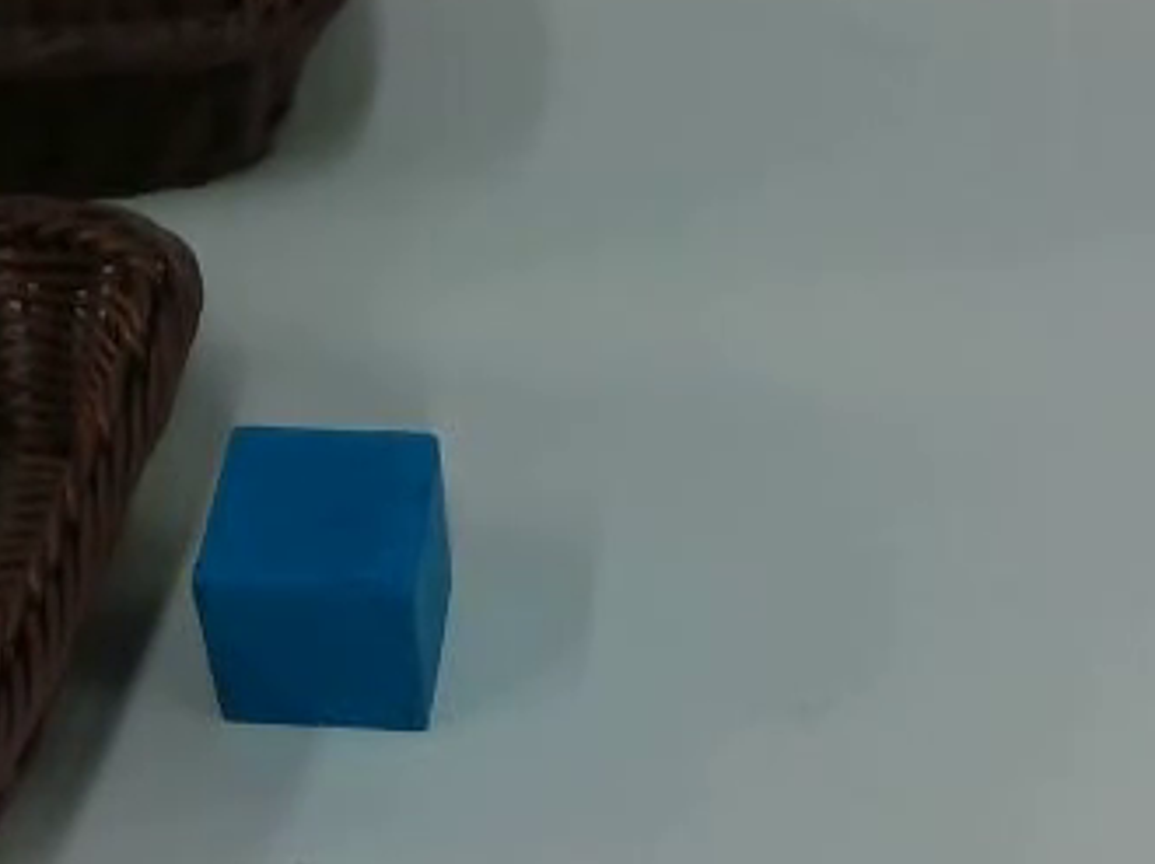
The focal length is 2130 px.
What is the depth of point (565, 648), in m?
0.508
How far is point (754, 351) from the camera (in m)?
0.572
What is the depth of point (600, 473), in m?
0.545
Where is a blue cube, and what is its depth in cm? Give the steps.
Pixel: (323, 571)
Edge pixels: (315, 724), (325, 430)
Span in pixels = √((325 - 315)² + (724 - 430)²) = 294 px
True span ≈ 6.8 cm
Depth = focal length × true span / span in pixels = 2130 × 6.8 / 294 = 49.3 cm
